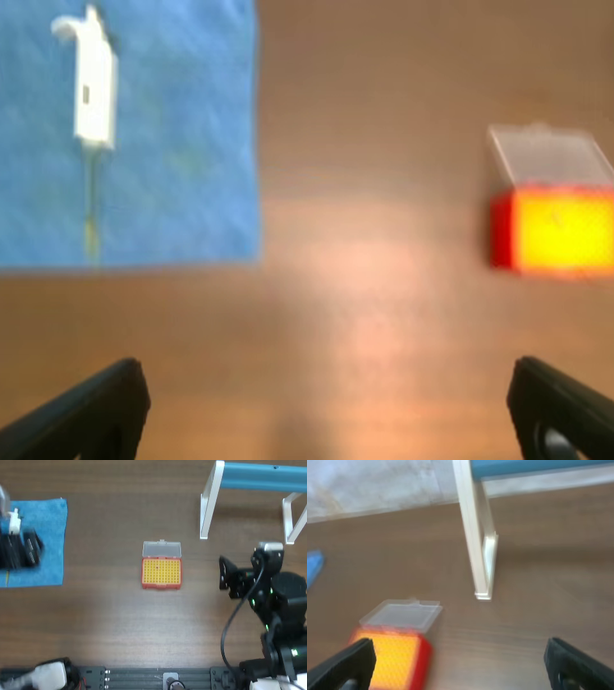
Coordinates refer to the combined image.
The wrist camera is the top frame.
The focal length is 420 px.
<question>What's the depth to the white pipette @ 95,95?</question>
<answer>17.4in.</answer>
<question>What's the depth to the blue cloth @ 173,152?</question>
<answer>18.0in.</answer>
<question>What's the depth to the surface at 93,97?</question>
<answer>17.4in.</answer>
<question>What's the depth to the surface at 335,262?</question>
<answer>18.2in.</answer>
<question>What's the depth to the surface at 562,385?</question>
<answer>2.9in.</answer>
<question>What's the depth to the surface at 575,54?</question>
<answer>20.1in.</answer>
